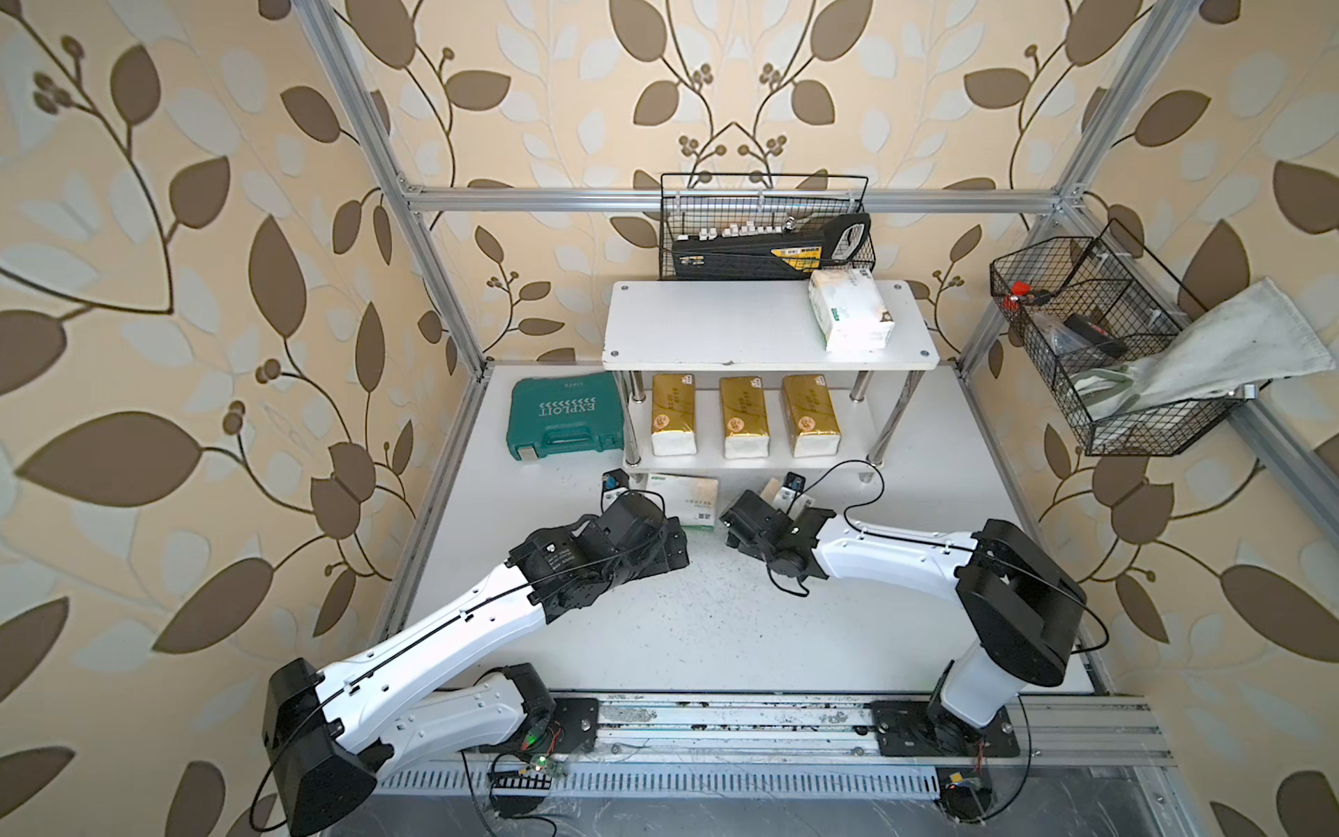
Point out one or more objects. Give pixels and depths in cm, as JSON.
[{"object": "gold tissue pack", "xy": [814, 427], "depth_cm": 93.5}, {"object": "aluminium base rail", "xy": [645, 746], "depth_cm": 74.0}, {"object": "black yellow tool box", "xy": [786, 248], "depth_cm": 81.9}, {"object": "green plastic tool case", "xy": [568, 413], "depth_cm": 107.0}, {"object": "white two-tier shelf", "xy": [713, 331], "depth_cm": 79.6}, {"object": "aluminium cage frame", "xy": [427, 209], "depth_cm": 96.6}]
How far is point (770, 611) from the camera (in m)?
0.870
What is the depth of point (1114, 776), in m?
0.761
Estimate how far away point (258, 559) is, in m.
0.655
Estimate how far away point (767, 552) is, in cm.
70.2
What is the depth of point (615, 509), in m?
0.564
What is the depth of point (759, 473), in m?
0.986
